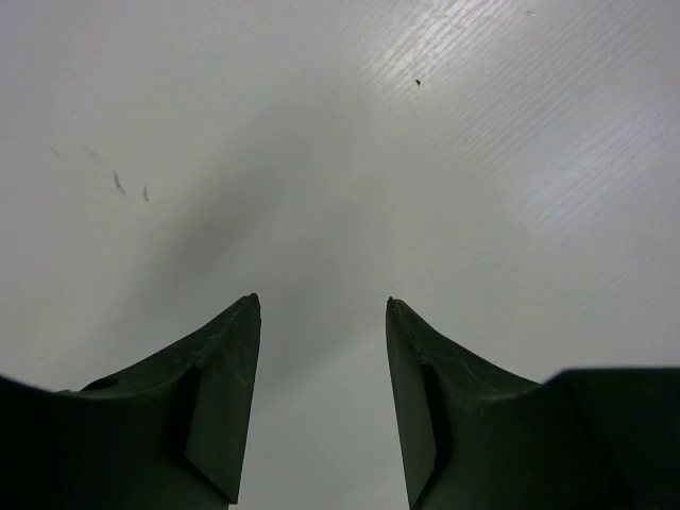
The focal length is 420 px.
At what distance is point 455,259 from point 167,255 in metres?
0.177

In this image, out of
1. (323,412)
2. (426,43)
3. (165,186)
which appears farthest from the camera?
(323,412)

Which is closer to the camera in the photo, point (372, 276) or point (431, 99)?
point (431, 99)

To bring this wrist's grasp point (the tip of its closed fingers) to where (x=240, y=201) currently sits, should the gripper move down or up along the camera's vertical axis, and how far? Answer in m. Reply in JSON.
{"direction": "up", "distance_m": 0.050}

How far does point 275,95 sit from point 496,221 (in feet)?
0.475

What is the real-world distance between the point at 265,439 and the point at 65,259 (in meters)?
0.182

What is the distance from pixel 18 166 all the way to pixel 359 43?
20.7 centimetres

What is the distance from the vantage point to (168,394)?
6.9 centimetres

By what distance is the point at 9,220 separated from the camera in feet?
0.822

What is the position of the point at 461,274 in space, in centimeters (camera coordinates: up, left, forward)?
(-1.2, -7.2, 25.7)

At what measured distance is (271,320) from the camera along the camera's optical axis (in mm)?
270

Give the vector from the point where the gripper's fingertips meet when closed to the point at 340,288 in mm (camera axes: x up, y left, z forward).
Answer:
(-2, -5, 112)

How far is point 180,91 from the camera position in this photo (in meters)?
0.224

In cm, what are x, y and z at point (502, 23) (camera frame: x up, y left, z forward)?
(11.8, -8.0, 21.0)

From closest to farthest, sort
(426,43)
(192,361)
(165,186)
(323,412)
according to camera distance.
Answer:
(192,361), (426,43), (165,186), (323,412)

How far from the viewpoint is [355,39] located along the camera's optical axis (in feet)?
0.701

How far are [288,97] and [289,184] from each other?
0.047m

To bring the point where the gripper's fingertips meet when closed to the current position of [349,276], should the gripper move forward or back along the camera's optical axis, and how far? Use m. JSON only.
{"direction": "forward", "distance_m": 0.110}

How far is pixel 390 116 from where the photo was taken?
226 millimetres

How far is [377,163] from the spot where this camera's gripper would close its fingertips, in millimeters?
114

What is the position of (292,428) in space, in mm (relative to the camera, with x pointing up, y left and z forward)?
(-125, 37, 300)

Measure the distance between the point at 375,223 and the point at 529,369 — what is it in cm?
14.7

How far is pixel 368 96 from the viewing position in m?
0.223

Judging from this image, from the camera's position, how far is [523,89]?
0.220 meters

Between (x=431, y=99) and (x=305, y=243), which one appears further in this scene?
(x=305, y=243)

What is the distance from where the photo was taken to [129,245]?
255 mm
